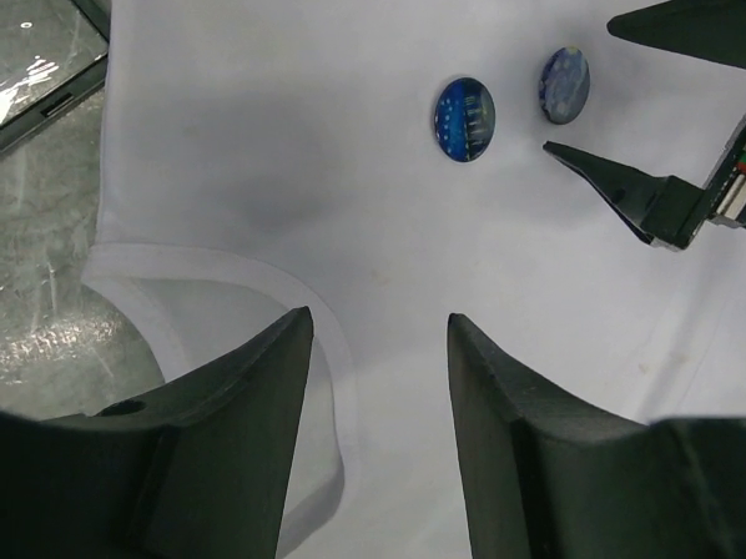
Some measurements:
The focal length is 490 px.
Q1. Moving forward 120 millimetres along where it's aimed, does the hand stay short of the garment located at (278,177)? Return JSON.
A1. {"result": false}

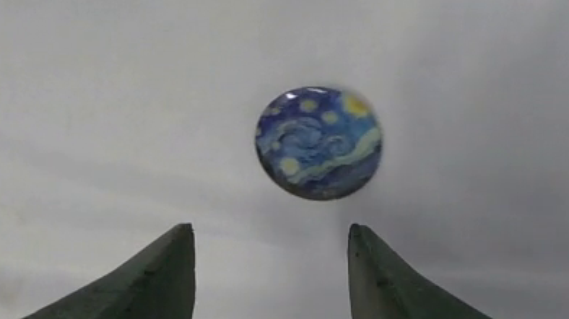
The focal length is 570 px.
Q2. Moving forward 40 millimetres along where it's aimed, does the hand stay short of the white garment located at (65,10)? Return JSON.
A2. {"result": true}

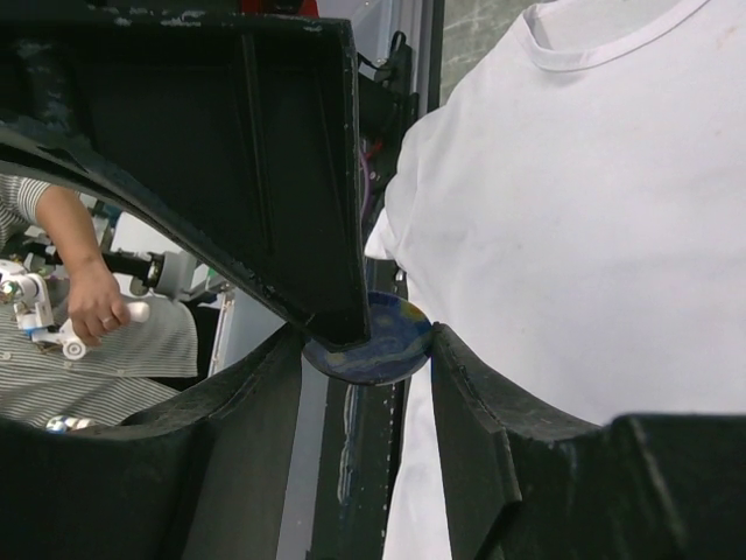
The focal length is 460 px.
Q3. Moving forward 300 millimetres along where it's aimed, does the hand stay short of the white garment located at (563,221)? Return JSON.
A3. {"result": false}

